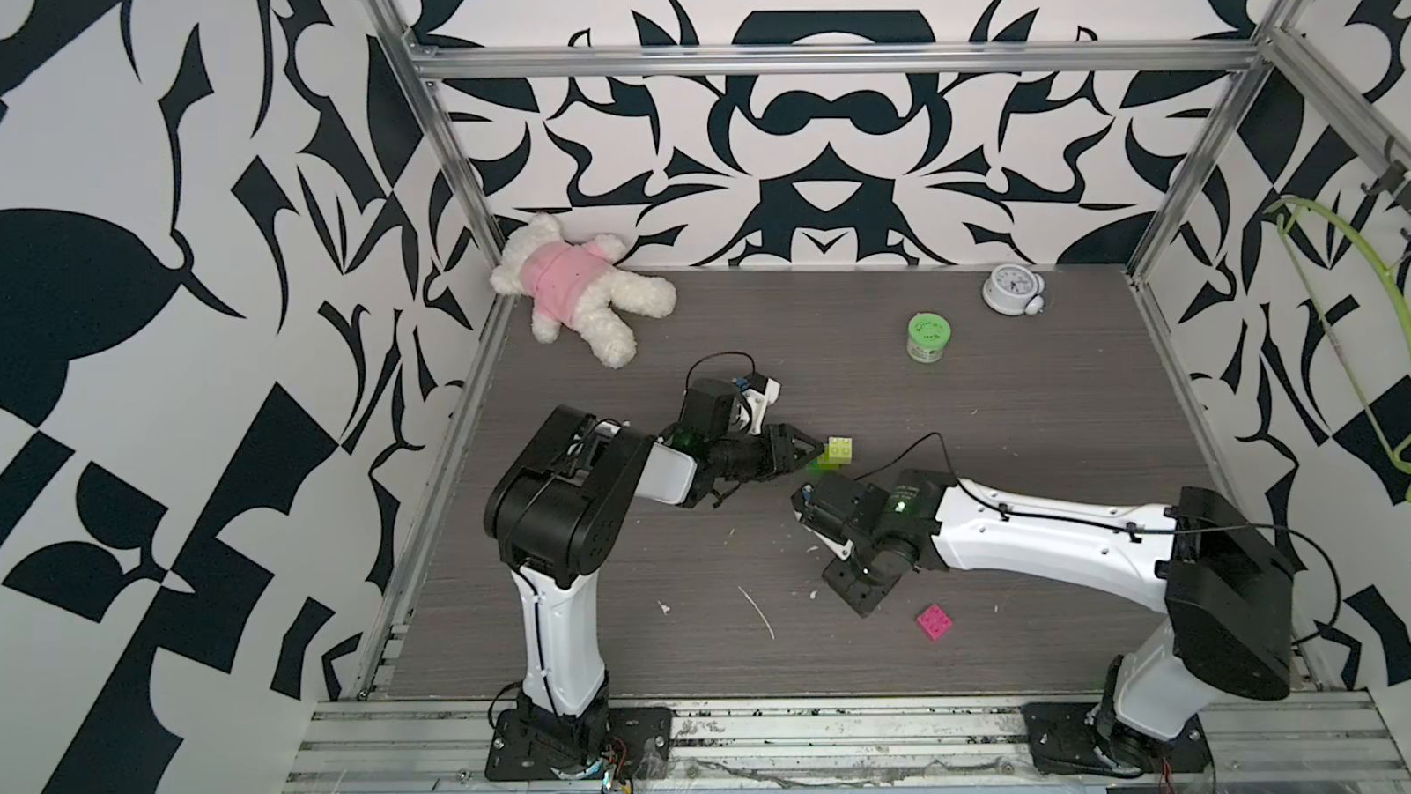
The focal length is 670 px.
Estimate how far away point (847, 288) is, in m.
1.222
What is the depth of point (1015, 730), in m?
0.771
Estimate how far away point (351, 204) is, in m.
0.854
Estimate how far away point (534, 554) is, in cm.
53.0
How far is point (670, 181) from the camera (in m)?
1.136
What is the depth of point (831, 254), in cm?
125.5
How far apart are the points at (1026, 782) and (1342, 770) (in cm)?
35.6
